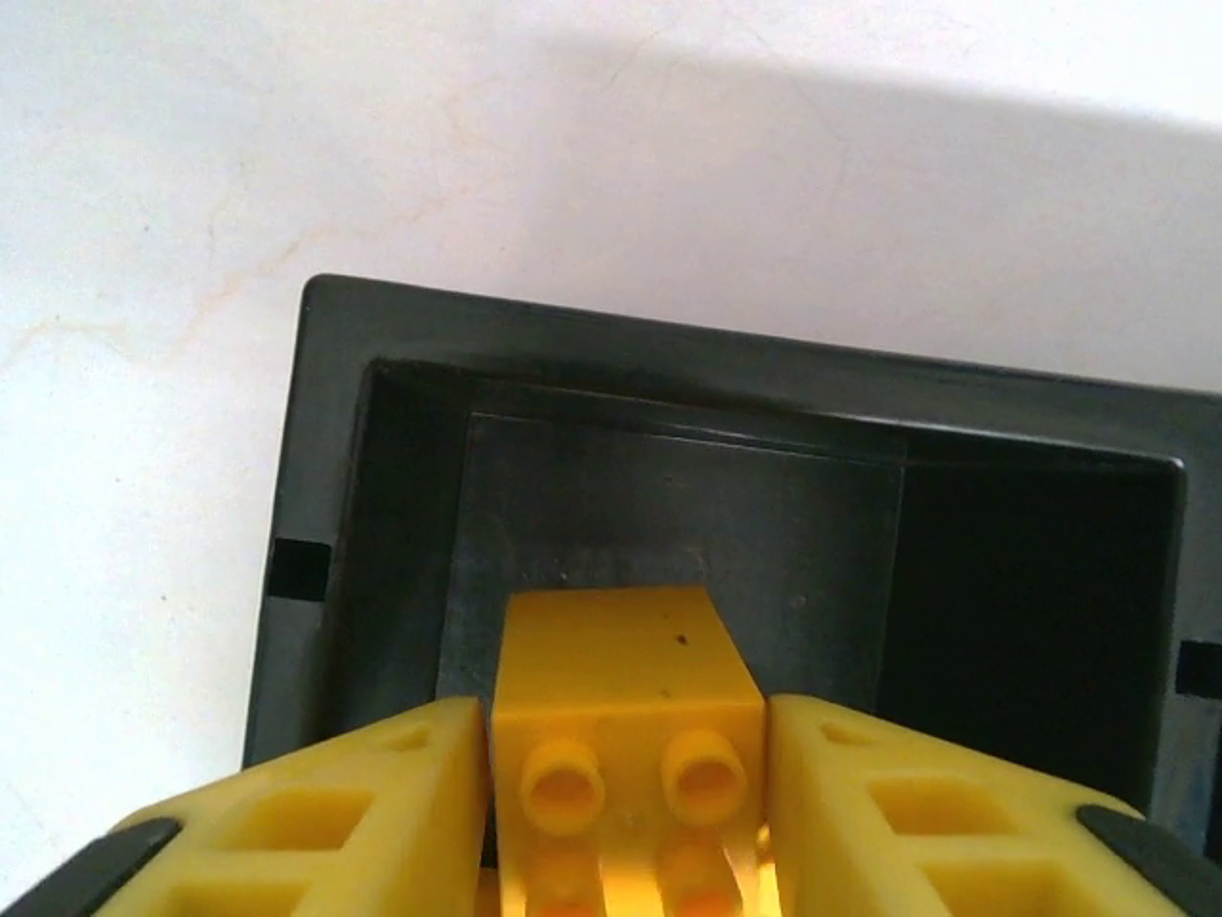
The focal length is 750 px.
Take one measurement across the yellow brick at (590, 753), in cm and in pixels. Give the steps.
True span ~ 2.9 cm
Opposite edges: (491, 756), (766, 750)
Span in pixels = sqrt((766 - 491)**2 + (756 - 750)**2) = 275 px
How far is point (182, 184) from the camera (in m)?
0.161
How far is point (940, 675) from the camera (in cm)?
14.3
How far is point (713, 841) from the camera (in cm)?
8.0
